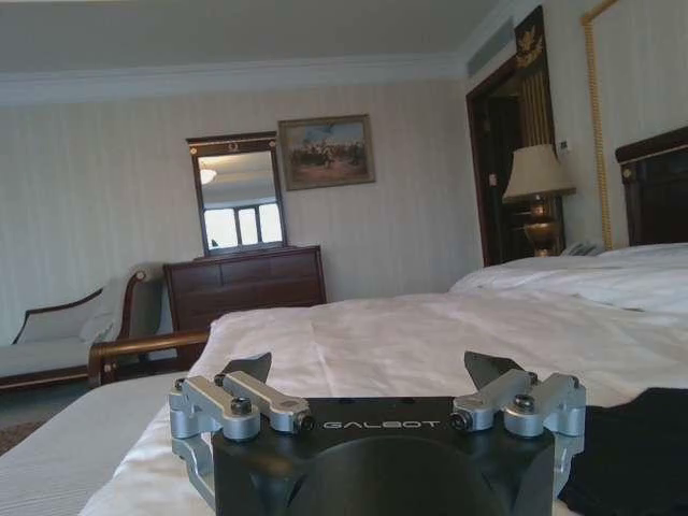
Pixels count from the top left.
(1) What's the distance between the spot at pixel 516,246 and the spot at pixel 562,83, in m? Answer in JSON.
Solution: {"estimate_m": 1.55}
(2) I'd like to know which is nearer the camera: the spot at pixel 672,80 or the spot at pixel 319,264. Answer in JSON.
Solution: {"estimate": "spot at pixel 672,80"}
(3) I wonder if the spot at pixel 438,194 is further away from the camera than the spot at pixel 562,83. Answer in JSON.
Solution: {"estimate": true}
